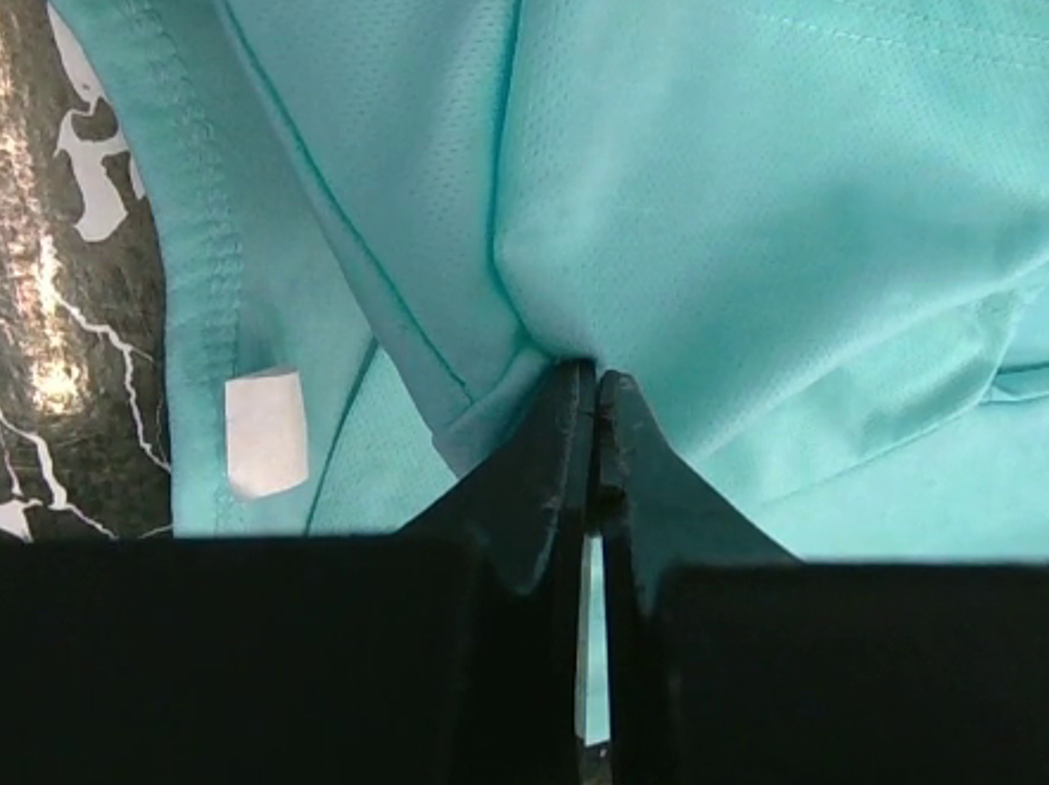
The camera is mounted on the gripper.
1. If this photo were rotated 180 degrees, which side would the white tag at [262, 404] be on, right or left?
right
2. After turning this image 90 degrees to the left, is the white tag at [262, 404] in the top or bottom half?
bottom
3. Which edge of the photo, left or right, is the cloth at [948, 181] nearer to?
right
